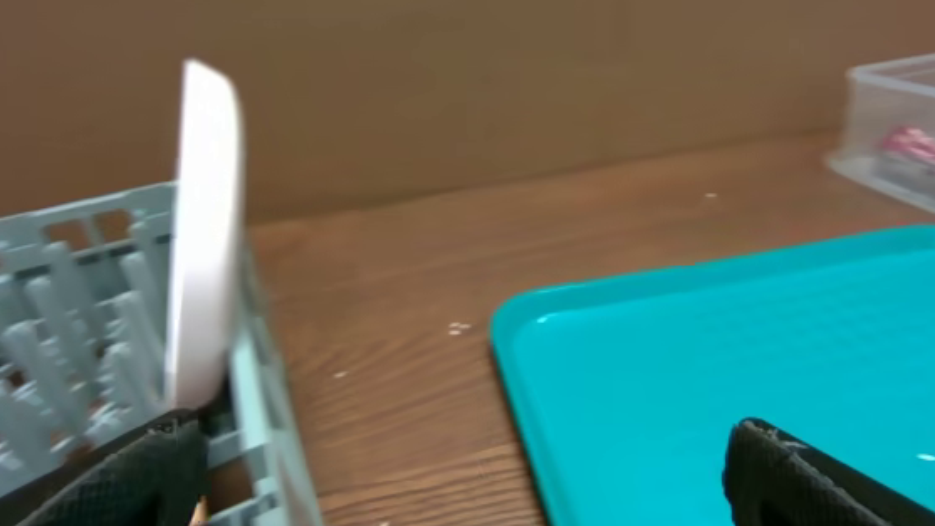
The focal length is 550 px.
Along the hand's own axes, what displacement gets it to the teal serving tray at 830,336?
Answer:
241mm right; 140mm down; 228mm forward
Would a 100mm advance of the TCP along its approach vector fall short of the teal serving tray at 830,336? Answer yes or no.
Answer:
yes
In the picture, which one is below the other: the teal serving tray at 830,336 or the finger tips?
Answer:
the finger tips
